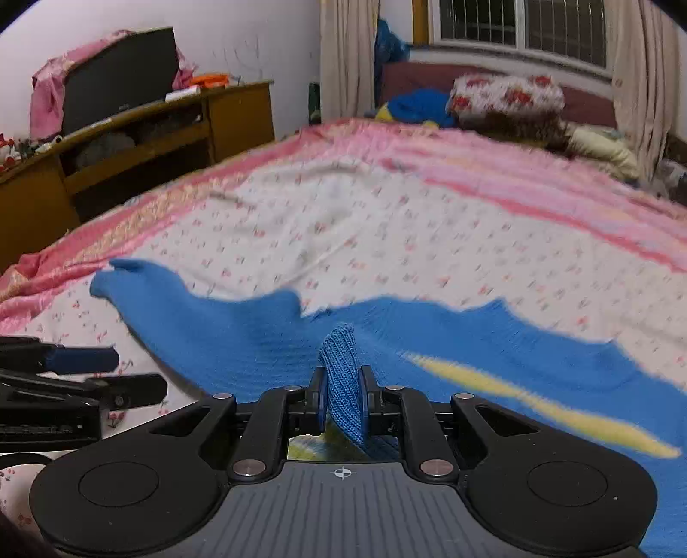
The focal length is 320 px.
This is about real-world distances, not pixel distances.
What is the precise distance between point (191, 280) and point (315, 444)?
0.24 metres

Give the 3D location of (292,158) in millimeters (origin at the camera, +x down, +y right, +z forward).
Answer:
(-351, -130, 751)

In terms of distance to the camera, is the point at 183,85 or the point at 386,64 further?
the point at 386,64

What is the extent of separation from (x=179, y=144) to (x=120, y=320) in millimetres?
1066

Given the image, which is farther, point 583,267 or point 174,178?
point 174,178

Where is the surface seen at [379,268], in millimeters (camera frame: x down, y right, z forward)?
(-31, 37, 336)

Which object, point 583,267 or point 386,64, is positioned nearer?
point 583,267

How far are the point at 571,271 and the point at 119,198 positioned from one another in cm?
135.3

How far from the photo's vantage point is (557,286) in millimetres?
308

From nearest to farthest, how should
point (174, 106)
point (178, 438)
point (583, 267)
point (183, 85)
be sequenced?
point (178, 438), point (583, 267), point (174, 106), point (183, 85)

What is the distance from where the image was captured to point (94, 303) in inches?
12.49

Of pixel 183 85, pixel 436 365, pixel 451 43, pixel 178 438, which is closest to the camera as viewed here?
pixel 178 438

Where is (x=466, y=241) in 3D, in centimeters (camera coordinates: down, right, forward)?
(-7.2, 15.8, 38.9)

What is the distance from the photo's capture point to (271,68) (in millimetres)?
1742

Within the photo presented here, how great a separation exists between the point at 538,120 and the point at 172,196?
1.57 metres

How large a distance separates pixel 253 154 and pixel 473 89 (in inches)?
45.97

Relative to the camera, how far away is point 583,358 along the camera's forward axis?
0.696ft

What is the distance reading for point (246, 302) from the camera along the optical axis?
25.7 centimetres

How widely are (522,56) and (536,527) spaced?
2.40 meters

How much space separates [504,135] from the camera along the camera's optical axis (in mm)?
1294

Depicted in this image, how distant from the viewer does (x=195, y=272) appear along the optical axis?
13.35 inches

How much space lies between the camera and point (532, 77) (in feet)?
3.65

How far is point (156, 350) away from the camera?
8.68 inches
